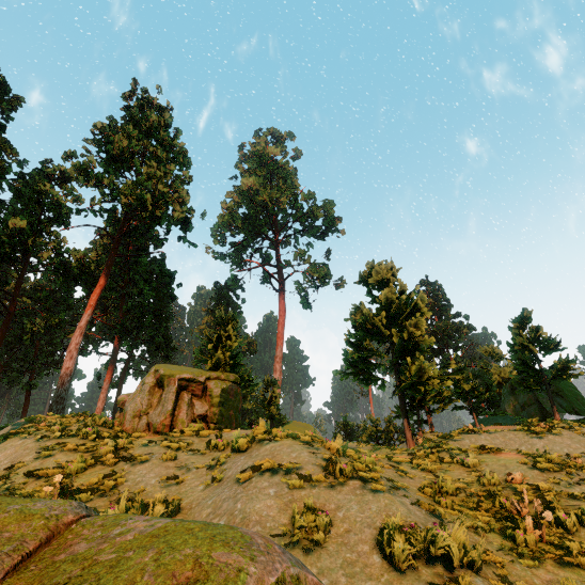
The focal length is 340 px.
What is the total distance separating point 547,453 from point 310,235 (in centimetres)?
4746

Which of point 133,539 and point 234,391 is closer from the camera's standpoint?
point 133,539

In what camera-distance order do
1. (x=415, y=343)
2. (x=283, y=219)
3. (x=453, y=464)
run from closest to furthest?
(x=453, y=464) < (x=415, y=343) < (x=283, y=219)

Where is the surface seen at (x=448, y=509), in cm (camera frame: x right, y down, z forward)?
(329, 457, 708)

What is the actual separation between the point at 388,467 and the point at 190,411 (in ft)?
23.3

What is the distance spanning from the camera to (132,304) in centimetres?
3360

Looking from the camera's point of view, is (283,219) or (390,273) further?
(283,219)

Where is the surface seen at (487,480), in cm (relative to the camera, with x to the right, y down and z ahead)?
(518, 502, 898)

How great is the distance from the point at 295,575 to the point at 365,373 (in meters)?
16.3

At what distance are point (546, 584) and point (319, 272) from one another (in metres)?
42.6

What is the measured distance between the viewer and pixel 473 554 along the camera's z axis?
4.56m

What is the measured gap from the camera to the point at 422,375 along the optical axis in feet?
50.7

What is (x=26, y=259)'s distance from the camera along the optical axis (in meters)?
31.7

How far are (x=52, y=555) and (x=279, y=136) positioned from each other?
73.1 m

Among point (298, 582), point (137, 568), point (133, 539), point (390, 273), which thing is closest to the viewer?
point (137, 568)

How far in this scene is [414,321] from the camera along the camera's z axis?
17.1 metres

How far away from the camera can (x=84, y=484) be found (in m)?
7.85

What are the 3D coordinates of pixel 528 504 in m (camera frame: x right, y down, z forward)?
(5.49, 4.92, 7.82)

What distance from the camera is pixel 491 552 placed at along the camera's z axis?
5.60 metres

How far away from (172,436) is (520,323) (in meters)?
19.2

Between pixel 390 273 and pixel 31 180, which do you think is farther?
pixel 31 180

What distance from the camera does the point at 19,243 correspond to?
105ft

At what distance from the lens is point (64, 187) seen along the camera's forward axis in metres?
36.0
